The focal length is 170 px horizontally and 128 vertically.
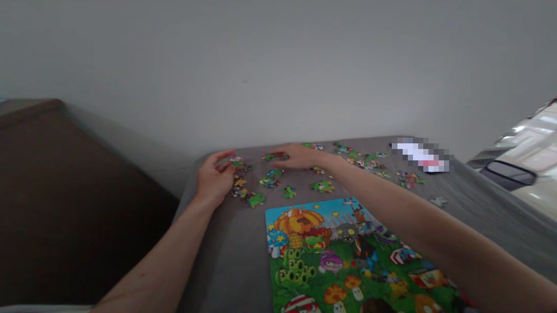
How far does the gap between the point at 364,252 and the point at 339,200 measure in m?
0.11

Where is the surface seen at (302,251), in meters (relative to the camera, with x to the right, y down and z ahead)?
(0.037, 0.194, 0.252)

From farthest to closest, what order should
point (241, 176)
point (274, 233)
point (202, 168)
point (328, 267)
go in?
point (241, 176) → point (202, 168) → point (274, 233) → point (328, 267)

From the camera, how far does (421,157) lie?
412mm

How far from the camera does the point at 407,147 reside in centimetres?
44.2

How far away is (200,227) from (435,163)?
56.0cm

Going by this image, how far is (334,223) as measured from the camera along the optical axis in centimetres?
28.5

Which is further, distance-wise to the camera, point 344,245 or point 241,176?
point 241,176

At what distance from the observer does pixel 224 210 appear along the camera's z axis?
325 mm

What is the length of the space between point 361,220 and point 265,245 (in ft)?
0.57

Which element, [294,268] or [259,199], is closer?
[294,268]

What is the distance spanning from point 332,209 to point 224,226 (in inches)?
7.84

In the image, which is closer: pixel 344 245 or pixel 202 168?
pixel 344 245

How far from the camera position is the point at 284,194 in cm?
34.5

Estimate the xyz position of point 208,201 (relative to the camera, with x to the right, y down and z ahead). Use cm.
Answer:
(-11.2, 9.7, 28.3)

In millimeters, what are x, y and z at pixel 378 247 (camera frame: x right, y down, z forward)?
(159, 192, 247)

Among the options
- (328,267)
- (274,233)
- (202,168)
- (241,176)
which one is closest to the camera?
(328,267)

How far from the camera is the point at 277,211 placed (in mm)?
316

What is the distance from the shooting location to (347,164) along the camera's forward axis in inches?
10.30

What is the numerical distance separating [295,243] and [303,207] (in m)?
0.08

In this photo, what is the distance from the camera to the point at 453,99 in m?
0.66

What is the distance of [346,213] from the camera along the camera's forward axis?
0.30 meters

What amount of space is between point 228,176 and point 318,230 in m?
0.20
